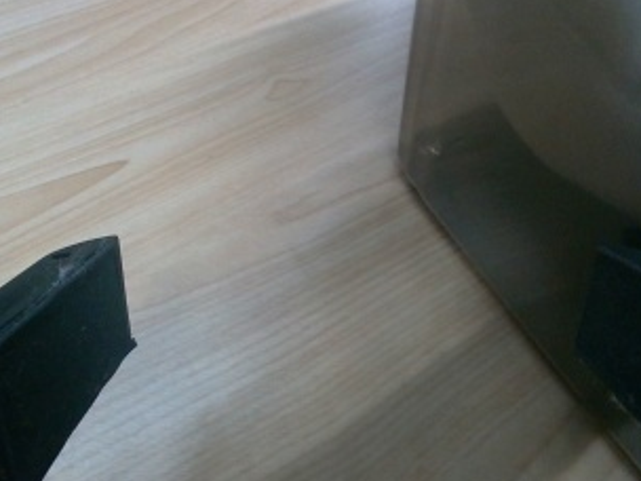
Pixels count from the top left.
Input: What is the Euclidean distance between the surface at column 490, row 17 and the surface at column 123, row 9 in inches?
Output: approximately 7.9 inches
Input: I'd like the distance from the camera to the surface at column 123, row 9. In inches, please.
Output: approximately 8.8 inches
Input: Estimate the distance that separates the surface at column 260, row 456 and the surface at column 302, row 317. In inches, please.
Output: approximately 1.6 inches
